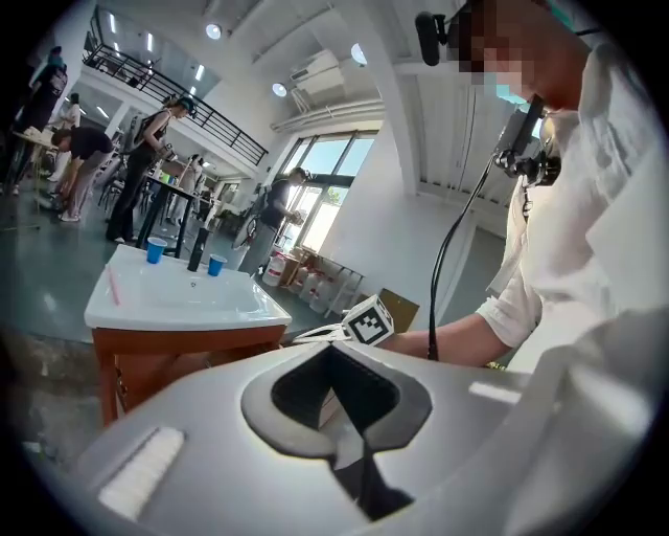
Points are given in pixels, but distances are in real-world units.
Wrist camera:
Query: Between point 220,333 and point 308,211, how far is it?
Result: 3740 millimetres
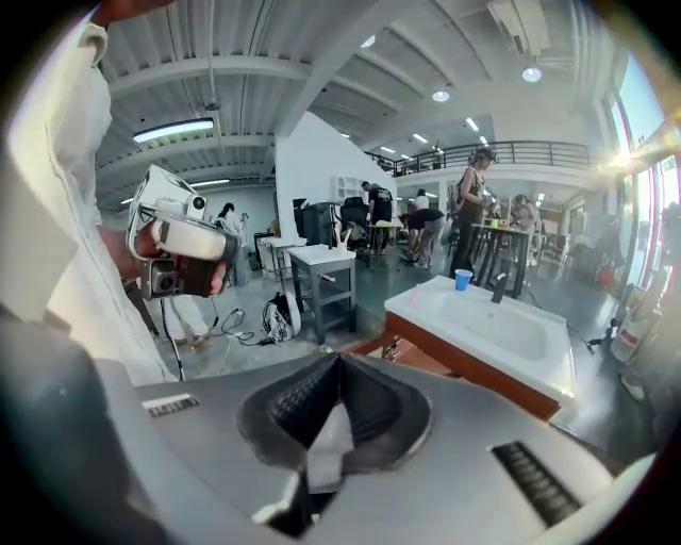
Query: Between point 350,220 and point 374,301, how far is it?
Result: 1678 millimetres
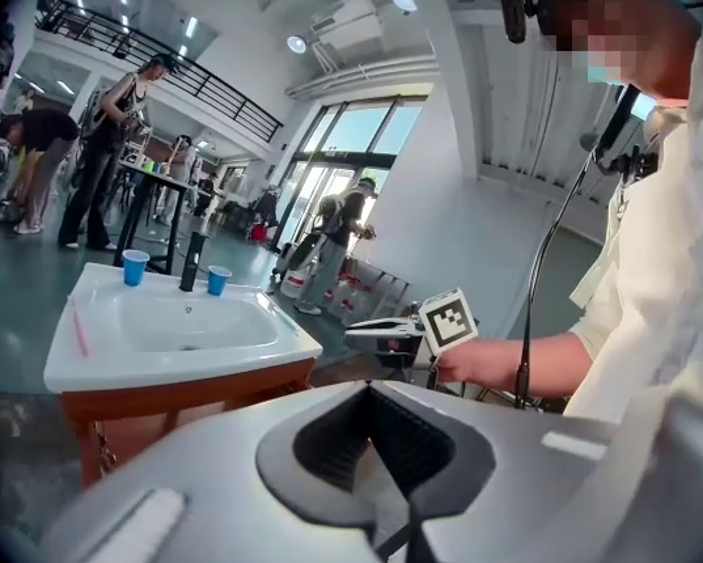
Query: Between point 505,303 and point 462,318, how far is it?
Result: 2235 millimetres
